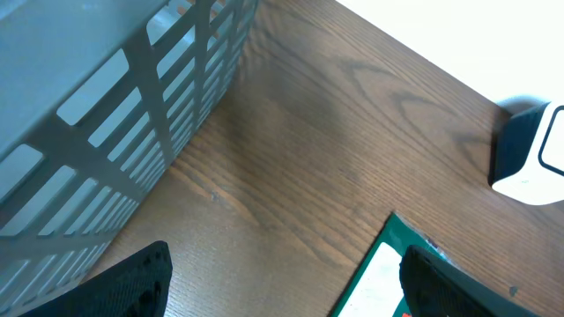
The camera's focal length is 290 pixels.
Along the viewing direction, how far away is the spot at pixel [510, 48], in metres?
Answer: About 0.384 m.
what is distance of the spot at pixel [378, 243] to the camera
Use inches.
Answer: About 13.6 in.
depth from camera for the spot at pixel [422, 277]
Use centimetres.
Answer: About 8.1 cm.
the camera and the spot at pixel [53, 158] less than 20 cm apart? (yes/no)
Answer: Yes.
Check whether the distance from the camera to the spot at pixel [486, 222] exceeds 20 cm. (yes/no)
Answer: Yes.
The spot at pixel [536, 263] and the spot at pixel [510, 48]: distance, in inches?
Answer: About 11.9 in.
